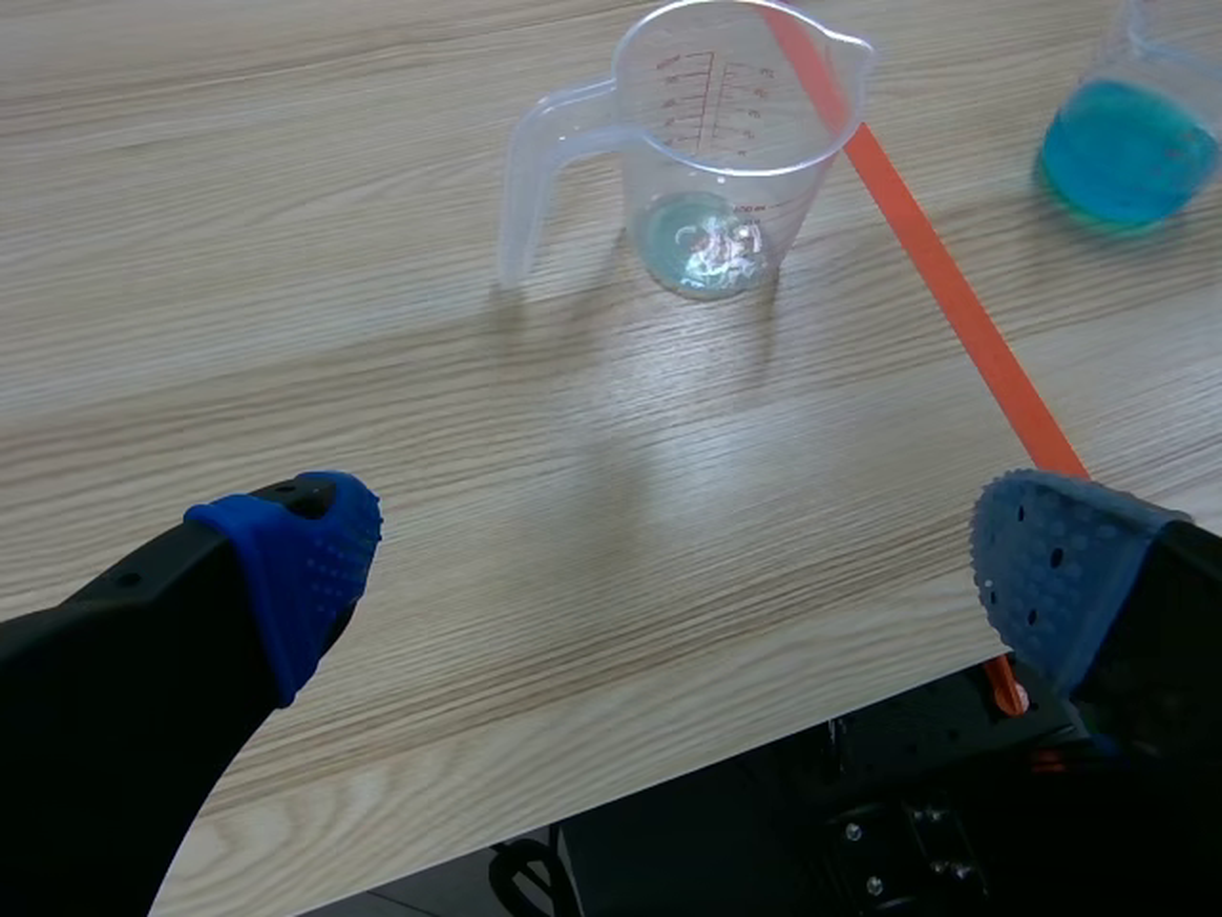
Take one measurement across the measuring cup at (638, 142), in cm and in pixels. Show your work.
Actual size ≈ 11.4 cm
Edges: (512, 135), (832, 155)
Apparent size = √((832 - 512)² + (155 - 135)²) = 321 px
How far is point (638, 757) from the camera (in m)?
0.256
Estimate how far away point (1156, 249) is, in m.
0.358
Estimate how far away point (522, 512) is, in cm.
28.8
